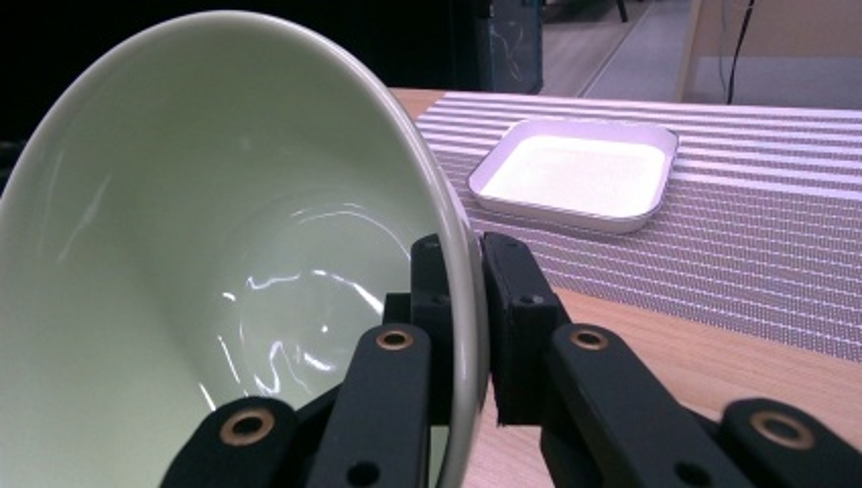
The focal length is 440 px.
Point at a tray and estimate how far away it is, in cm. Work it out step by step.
Location: (576, 173)
Opposite edges: (491, 152), (663, 185)
Apparent span = sqrt((663 - 491)^2 + (185 - 152)^2) = 175 px
Real span: about 14.8 cm
Distance from the camera = focal length * real span / apparent span = 440 * 14.8 / 175 = 37.2 cm
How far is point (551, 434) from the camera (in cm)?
7.2
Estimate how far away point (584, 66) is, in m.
2.296
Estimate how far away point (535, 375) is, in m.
0.075
